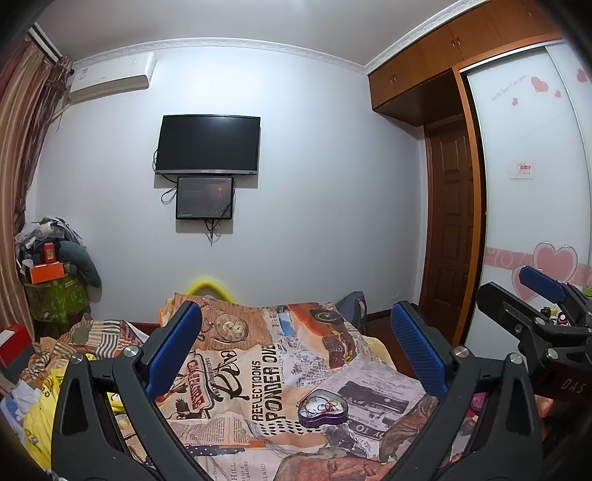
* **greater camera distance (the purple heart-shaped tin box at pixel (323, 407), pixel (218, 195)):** Pixel (218, 195)
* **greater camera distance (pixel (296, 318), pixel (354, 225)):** Pixel (354, 225)
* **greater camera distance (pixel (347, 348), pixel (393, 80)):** Pixel (393, 80)
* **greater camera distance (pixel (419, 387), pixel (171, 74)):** Pixel (171, 74)
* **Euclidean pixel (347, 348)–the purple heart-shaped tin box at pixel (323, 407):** 33 centimetres
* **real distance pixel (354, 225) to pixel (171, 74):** 202 centimetres
